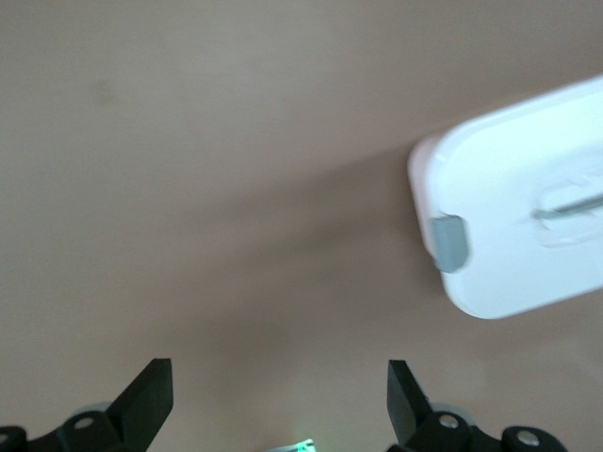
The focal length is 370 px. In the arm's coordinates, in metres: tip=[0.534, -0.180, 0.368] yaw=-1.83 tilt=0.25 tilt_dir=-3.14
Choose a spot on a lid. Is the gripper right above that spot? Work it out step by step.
Lid: at (513, 178)
Going straight down, the gripper lands at: (278, 196)
Offset right in the image ~ 0.246 m
Offset up in the image ~ 0.036 m
Image right, in the arm's axes = (cos(yaw), sin(yaw)) = (cos(-1.83), sin(-1.83)) = (-0.256, -0.967)
Image up, in the arm's axes = (-sin(yaw), cos(yaw)) = (0.967, -0.256)
Move = offset right * image right + offset up * image up = 0.246 * (-0.256, -0.967) + 0.036 * (0.967, -0.256) = (-0.028, -0.247) m
Target = tip + move = (0.534, -0.180) + (-0.028, -0.247) = (0.506, -0.427) m
Length of the move = sqrt((-0.028)**2 + (-0.247)**2) = 0.249 m
Lined up (within 0.02 m)? 0.249 >= 0.02, so no
